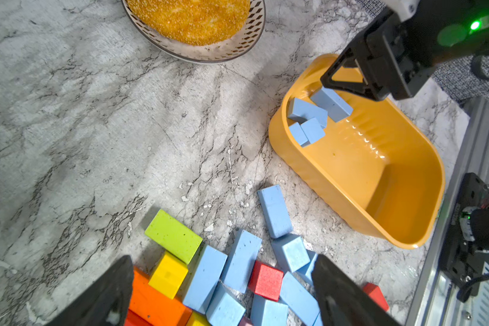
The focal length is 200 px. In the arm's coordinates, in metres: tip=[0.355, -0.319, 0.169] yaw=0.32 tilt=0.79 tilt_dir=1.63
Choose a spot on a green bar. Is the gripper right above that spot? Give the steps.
Green bar: at (165, 231)
Going straight down, the gripper lands at: (189, 234)
Error right in the image ~ -0.026 m
Error up in the image ~ 0.004 m
Image right, in the arm's axes = (cos(yaw), sin(yaw)) = (cos(0.32), sin(0.32)) = (0.949, 0.315)
Image up, in the arm's axes = (-sin(yaw), cos(yaw)) = (-0.315, 0.949)
Move = error right * image right + error up * image up = -0.026 * (0.949, 0.315) + 0.004 * (-0.315, 0.949) = (-0.026, -0.004) m
Target = tip + move = (0.355, -0.319) + (-0.026, -0.004) = (0.329, -0.323) m
Length of the move = sqrt((-0.026)**2 + (-0.004)**2) = 0.026 m
Lined up (within 0.02 m)? 0.026 >= 0.02, so no
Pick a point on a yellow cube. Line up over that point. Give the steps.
Yellow cube: at (171, 270)
Going straight down, the gripper lands at: (189, 234)
Error right in the image ~ -0.018 m
Error up in the image ~ -0.030 m
Image right, in the arm's axes = (cos(yaw), sin(yaw)) = (cos(0.32), sin(0.32)) = (0.949, 0.315)
Image up, in the arm's axes = (-sin(yaw), cos(yaw)) = (-0.315, 0.949)
Move = error right * image right + error up * image up = -0.018 * (0.949, 0.315) + (-0.030) * (-0.315, 0.949) = (-0.008, -0.034) m
Target = tip + move = (0.355, -0.319) + (-0.008, -0.034) = (0.347, -0.353) m
Length of the move = sqrt((-0.008)**2 + (-0.034)**2) = 0.035 m
Lined up to begin with (within 0.02 m)? 0.035 >= 0.02, so no
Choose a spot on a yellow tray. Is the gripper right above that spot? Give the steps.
Yellow tray: at (373, 168)
Going straight down, the gripper lands at: (189, 234)
Error right in the image ~ 0.293 m
Error up in the image ~ 0.087 m
Image right, in the arm's axes = (cos(yaw), sin(yaw)) = (cos(0.32), sin(0.32)) = (0.949, 0.315)
Image up, in the arm's axes = (-sin(yaw), cos(yaw)) = (-0.315, 0.949)
Move = error right * image right + error up * image up = 0.293 * (0.949, 0.315) + 0.087 * (-0.315, 0.949) = (0.251, 0.175) m
Target = tip + move = (0.355, -0.319) + (0.251, 0.175) = (0.606, -0.144) m
Length of the move = sqrt(0.251**2 + 0.175**2) = 0.306 m
Lined up (within 0.02 m)? 0.306 >= 0.02, so no
